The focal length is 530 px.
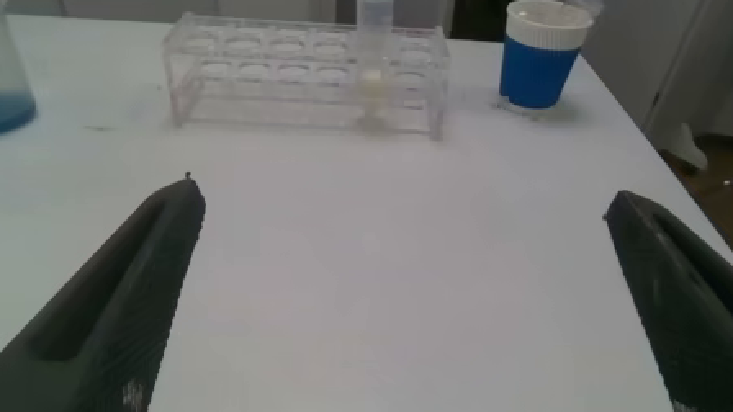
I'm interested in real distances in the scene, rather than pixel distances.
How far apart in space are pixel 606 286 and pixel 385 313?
149 millimetres

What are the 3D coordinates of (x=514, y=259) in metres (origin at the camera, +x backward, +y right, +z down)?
(-0.361, 0.101, 0.036)

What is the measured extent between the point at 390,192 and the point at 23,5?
1.348 metres

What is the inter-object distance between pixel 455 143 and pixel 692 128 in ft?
5.461

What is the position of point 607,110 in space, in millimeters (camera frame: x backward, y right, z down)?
(-541, 244, -96)

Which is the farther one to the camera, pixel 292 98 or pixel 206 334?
pixel 292 98

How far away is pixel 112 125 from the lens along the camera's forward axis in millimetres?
468

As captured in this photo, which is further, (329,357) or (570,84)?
(570,84)

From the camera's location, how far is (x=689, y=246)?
0.101 meters

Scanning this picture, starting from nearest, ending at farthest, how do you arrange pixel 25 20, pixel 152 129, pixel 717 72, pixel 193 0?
pixel 152 129
pixel 25 20
pixel 193 0
pixel 717 72

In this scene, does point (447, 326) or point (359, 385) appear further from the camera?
point (447, 326)

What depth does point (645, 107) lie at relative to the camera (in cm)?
158.9

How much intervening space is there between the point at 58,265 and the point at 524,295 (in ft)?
0.977

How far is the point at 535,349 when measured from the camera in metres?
0.305

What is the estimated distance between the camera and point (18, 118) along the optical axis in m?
0.456

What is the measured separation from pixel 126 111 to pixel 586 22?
425 mm

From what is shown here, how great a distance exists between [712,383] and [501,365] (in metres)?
0.220

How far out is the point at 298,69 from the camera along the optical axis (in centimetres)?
46.7

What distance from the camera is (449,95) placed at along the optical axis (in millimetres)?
545

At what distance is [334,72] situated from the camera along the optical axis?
473mm

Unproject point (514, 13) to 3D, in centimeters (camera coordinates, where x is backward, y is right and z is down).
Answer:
(-48.0, 13.2, -17.1)

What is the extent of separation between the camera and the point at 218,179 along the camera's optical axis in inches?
16.26

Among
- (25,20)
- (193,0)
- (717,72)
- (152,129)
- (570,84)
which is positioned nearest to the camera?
(152,129)
